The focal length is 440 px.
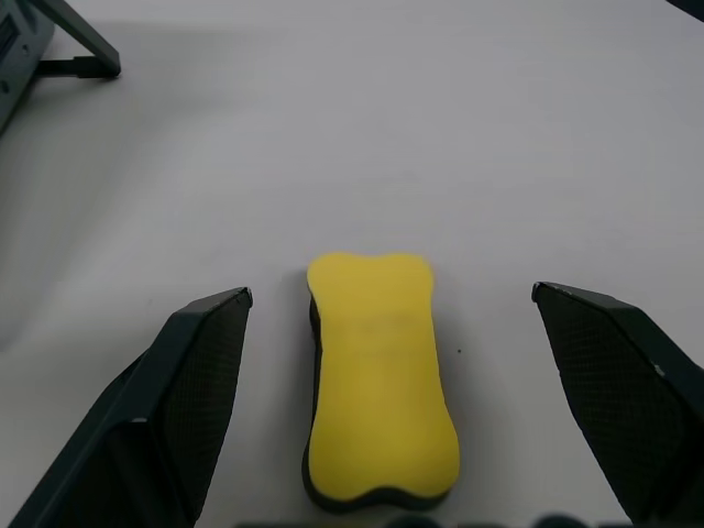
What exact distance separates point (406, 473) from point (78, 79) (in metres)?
0.228

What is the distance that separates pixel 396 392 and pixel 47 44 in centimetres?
22.9

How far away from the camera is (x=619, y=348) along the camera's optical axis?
72 mm

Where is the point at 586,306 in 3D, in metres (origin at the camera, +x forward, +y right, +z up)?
(0.082, 0.046, -0.008)

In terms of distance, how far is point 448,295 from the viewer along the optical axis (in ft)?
0.466

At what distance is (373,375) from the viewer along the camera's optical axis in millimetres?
111

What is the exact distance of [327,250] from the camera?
15.3cm

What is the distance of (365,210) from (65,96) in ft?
0.509

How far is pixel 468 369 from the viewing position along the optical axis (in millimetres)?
127

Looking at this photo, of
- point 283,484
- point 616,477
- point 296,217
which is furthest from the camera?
point 296,217

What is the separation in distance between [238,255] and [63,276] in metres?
0.056

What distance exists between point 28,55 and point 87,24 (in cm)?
3.6

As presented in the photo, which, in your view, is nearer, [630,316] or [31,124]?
[630,316]

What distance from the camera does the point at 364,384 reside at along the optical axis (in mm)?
109

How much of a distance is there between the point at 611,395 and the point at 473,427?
50 millimetres

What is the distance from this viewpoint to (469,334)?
5.25 inches

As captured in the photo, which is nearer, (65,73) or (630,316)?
(630,316)

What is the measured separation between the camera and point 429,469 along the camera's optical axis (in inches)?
3.87

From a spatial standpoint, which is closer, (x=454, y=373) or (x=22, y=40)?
(x=454, y=373)

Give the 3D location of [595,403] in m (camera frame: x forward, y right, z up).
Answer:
(0.079, 0.046, -0.026)

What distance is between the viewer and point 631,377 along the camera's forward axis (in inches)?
2.71

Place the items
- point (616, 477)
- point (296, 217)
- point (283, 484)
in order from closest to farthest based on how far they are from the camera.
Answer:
1. point (616, 477)
2. point (283, 484)
3. point (296, 217)

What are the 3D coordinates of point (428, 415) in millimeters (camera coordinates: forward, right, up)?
(105, 20, -37)
